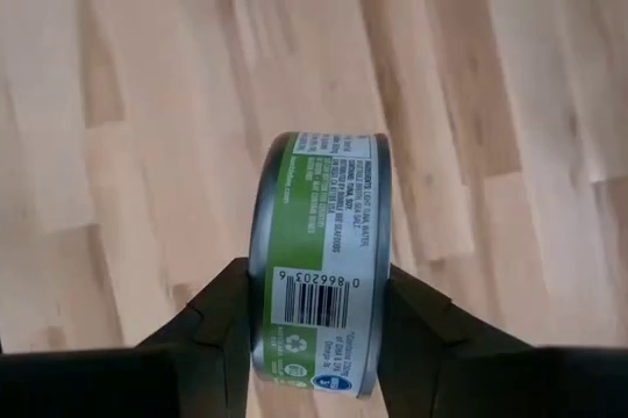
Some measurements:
1. Hey, how wide's the silver-lidded tin? Answer in cm. Round it.
3
2. How far from the camera would you say the silver-lidded tin is? Answer in cm. Round it.
9
3. How long does the silver-lidded tin measure from end to end? Answer in cm. Round it.
7
